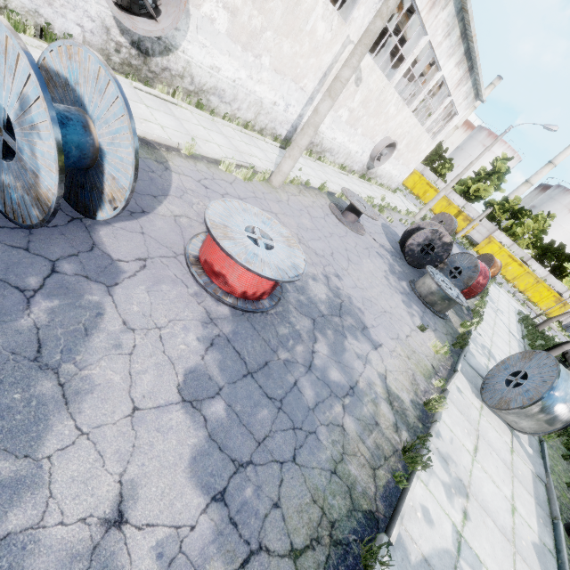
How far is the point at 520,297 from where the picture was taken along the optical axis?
101 feet

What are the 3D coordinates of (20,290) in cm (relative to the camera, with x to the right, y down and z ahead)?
(-290, 6, 312)

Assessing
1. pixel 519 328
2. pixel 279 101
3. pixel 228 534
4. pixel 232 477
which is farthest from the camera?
pixel 519 328

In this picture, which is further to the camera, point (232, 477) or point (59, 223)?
point (59, 223)

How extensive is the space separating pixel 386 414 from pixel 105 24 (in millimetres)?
11946

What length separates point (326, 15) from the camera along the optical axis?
11.1m

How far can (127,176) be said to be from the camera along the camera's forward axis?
3.55 metres

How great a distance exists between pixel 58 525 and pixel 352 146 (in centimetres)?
2115

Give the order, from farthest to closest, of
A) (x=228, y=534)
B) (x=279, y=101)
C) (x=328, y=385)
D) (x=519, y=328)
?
(x=519, y=328) → (x=279, y=101) → (x=328, y=385) → (x=228, y=534)

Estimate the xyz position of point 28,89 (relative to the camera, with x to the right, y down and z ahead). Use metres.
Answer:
(-2.37, -1.81, 2.63)

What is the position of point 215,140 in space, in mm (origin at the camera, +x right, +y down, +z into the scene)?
(-2363, -4955, 9758)

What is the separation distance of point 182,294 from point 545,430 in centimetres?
895

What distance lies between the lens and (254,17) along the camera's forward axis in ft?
31.9

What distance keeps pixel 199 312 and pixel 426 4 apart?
18333 millimetres

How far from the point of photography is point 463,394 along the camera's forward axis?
25.2 ft

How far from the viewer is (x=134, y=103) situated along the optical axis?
7.98 m

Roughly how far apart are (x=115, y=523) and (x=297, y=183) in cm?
1129

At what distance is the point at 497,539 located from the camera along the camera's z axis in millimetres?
4789

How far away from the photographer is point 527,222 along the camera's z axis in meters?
40.5

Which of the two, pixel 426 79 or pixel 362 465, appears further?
pixel 426 79

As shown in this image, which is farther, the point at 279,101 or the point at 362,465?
the point at 279,101

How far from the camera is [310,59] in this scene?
12.2 meters

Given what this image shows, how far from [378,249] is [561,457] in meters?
8.83
